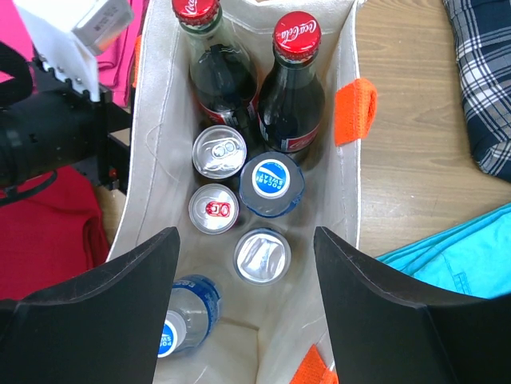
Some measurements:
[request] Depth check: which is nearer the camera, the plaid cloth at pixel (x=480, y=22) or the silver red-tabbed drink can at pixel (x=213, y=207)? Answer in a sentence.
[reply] The silver red-tabbed drink can is closer.
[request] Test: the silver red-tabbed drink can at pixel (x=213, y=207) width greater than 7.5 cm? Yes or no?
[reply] no
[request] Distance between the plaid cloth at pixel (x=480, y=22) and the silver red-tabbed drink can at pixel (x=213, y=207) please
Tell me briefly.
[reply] 43.4 cm or so.
